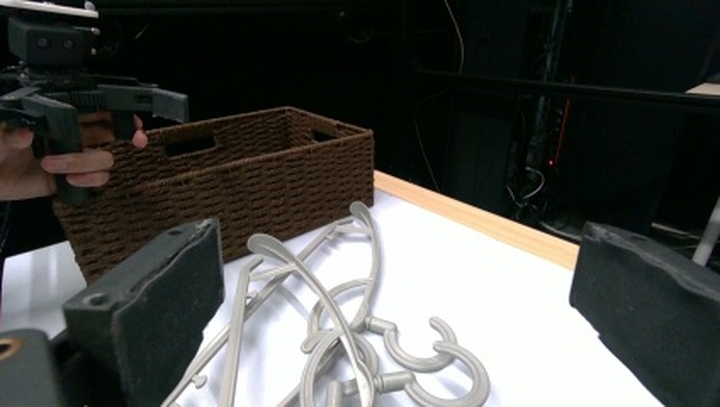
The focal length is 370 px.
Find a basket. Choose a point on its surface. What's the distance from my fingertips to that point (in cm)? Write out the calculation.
Where the fingertips would meet: pixel (388, 231), depth ≈ 11.2 cm
Basket: pixel (265, 170), depth ≈ 44.1 cm
Ahead = object depth - fingertip depth = 44.1 - 11.2 = 32.9 cm
Right of the fingertips ≈ -12.0 cm
Down from the fingertips ≈ -4.9 cm
Total distance = √(ahead² + right² + down²) = √(32.9² + (-12.0)² + (-4.9)²) = 35.4 cm
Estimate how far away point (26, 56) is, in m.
0.290
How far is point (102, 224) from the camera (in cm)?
36.1
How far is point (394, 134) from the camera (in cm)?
149.9
